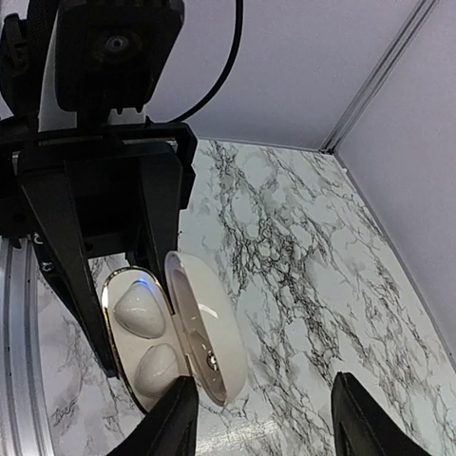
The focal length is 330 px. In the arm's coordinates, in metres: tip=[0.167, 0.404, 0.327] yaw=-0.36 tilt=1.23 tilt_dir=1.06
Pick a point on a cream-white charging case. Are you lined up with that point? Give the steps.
Cream-white charging case: at (161, 344)
Where the gripper would land if it went straight down: (156, 443)
Gap right in the picture ~ -0.033 m
Gap up in the picture ~ 0.012 m
Picture right, in the arm's axes = (cos(yaw), sin(yaw)) = (cos(-0.36), sin(-0.36)) = (0.936, -0.352)
Picture up, in the arm's axes = (-sin(yaw), cos(yaw)) = (0.352, 0.936)
Move = gap right * picture right + gap up * picture up = -0.033 * (0.936, -0.352) + 0.012 * (0.352, 0.936) = (-0.027, 0.023) m
Goal = tip + move = (0.167, 0.404) + (-0.027, 0.023) = (0.140, 0.427) m
Length of the move = sqrt((-0.027)**2 + 0.023**2) = 0.035 m
Lined up (within 0.02 m)? 0.035 >= 0.02, so no
